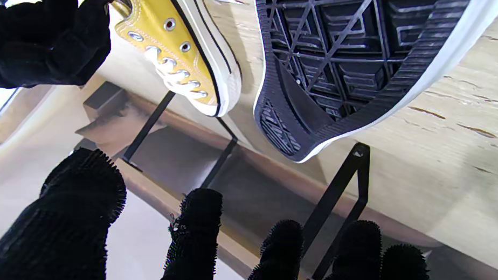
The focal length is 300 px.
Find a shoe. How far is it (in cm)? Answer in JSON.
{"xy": [167, 26], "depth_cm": 20.9}
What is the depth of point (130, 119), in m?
0.750
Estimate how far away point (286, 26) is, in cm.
12.4
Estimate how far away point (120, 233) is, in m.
0.632
